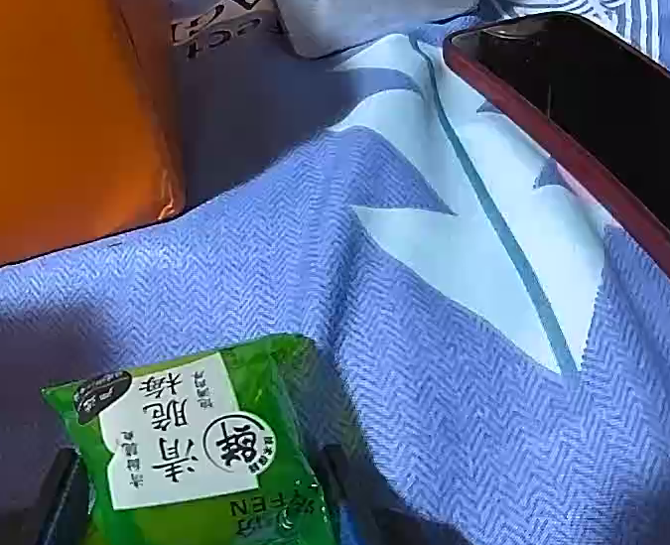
Where along the depth axis is the surface at column 398, row 208, counting from the camera? Reply in plain English.
It's roughly 6.6 inches from the lens.

Where along the depth axis is the green snack packet seen at column 200, row 487, counting from the camera? Reply in plain English.
It's roughly 3.9 inches from the lens.

Where along the depth axis is the red case seen at column 636, row 150, counting from the camera? Reply in plain English.
It's roughly 7.2 inches from the lens.

Where along the depth axis is the surface at column 233, row 325, counting from the camera? Reply in plain English.
It's roughly 6.1 inches from the lens.

Where along the depth axis is the surface at column 375, row 376, counting from the camera? Reply in plain English.
It's roughly 5.4 inches from the lens.

Where along the depth axis is the surface at column 412, row 296, counting from the camera? Reply in plain English.
It's roughly 6.0 inches from the lens.

Which is farther away in this picture, the surface at column 3, row 351 or the surface at column 457, row 132? Reply in plain English.
the surface at column 457, row 132

What's the depth of the surface at column 449, row 368 in this frame? Reply in plain English.
The camera is 5.4 inches from the surface at column 449, row 368.

